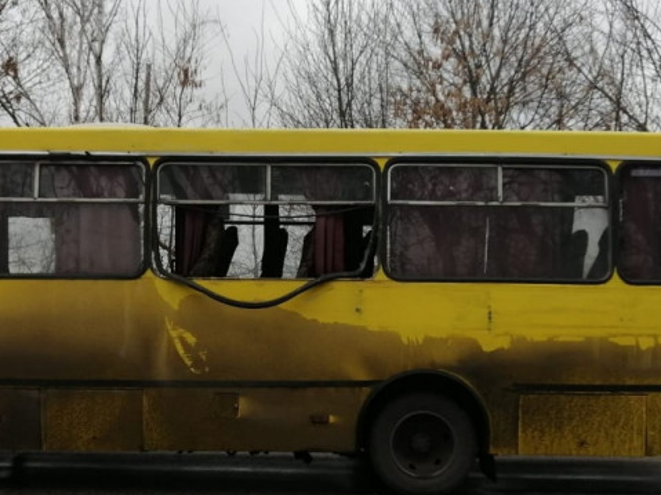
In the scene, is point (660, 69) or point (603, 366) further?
point (660, 69)

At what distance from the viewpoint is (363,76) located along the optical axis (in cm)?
1669

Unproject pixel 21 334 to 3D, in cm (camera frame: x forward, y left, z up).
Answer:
(679, 233, -65)

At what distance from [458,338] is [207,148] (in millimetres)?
2376

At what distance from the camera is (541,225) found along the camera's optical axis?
23.0ft

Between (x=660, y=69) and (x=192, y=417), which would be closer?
(x=192, y=417)

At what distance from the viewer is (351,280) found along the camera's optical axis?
6894 mm

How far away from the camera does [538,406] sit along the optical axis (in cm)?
687

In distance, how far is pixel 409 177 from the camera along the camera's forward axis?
23.1ft

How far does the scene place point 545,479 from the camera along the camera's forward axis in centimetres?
787

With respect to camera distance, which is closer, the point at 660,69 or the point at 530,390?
the point at 530,390

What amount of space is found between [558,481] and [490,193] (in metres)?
2.60

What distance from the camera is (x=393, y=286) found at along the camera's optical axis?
6.90 m

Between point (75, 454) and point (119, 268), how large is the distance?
8.95 ft

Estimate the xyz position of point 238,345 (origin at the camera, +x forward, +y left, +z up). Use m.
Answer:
(6.81, 0.69, -0.73)

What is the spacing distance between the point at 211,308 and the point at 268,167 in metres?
1.15

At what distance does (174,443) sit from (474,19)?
11294 millimetres

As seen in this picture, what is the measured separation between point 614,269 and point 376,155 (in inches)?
78.4

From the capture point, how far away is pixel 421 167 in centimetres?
706

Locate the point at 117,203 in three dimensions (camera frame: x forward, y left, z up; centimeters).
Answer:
(692, 162, 34)

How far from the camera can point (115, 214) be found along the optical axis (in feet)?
22.6
